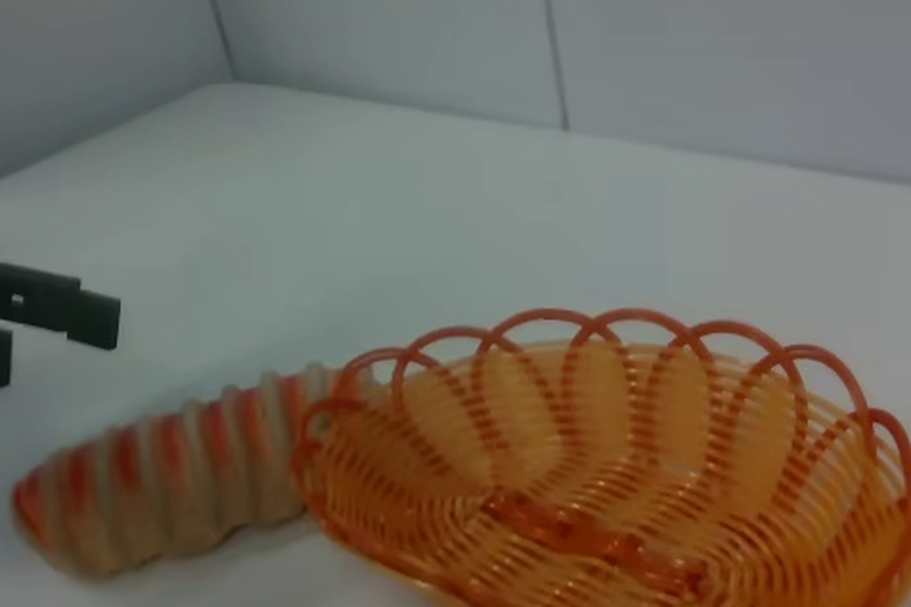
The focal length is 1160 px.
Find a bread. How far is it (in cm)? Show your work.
Pixel: (173, 491)
Endpoints: (163, 414), (211, 549)
Size in pixels = sqrt((211 - 163)^2 + (549 - 414)^2) = 143 px
Physical size ≈ 5.6 cm
Distance = focal length * physical size / size in pixels = 1160 * 5.6 / 143 = 45.4 cm
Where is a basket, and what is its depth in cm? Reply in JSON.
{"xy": [607, 498], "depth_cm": 37.0}
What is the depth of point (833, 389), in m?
0.410
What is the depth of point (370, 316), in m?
0.554
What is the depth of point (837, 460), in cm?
32.3
